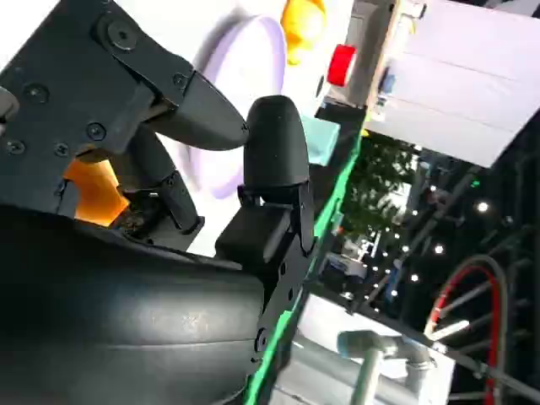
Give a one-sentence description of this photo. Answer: A black robotic gripper is held over a white table with a pale purple plate and other colourful items, with a dark area dotted with lights in the background.
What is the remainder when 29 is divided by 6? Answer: The remainder is 5.
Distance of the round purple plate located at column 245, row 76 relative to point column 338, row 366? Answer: 1.69 m.
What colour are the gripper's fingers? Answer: The gripper's fingers are black.
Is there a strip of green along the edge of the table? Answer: Yes, a bright green strip runs along the table's edge.
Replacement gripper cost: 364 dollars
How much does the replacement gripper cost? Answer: The replacement gripper costs 364 dollars.
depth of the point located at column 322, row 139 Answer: 0.56 m.
